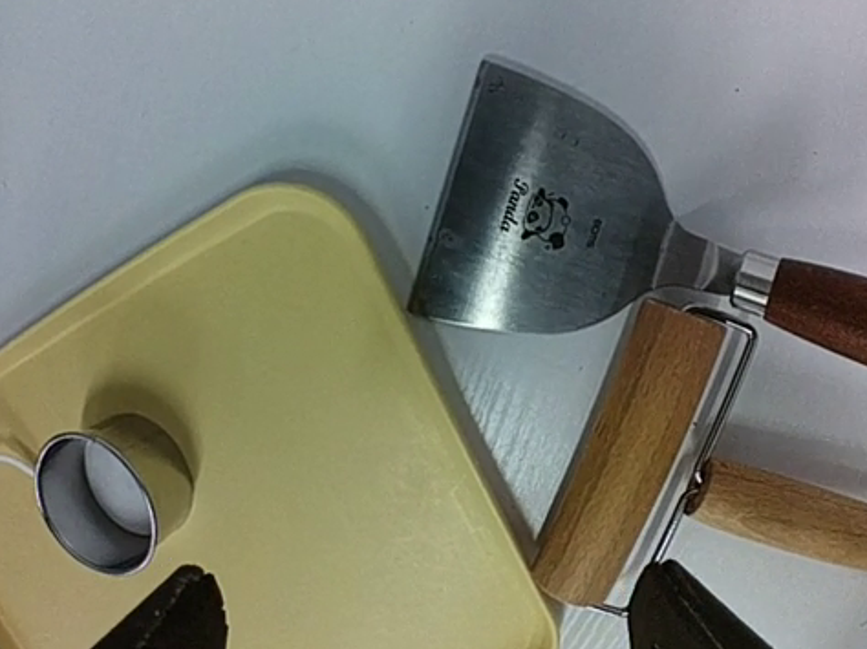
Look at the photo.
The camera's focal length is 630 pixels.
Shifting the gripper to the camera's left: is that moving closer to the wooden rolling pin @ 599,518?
no
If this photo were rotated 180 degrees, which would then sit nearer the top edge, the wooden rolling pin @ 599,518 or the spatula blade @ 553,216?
the wooden rolling pin
